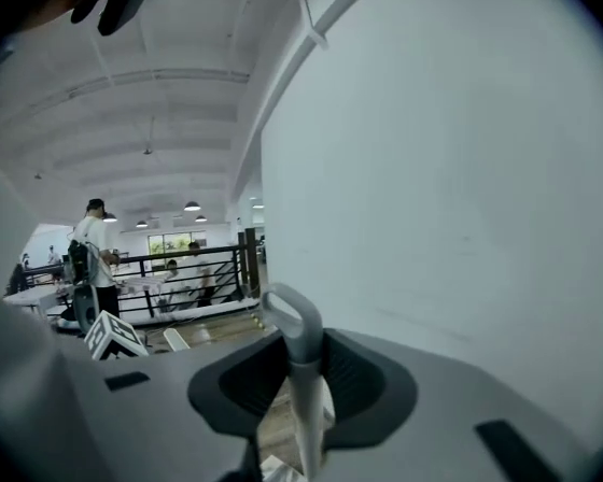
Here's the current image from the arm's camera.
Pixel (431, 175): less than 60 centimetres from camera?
Yes
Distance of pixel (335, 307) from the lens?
Approx. 61.4 centimetres
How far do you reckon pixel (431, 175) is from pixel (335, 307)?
Approx. 54.7 centimetres
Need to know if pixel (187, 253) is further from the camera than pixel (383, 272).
Yes
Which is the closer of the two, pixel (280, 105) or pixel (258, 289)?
Pixel (280, 105)
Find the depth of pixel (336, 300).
Approx. 60.8 centimetres
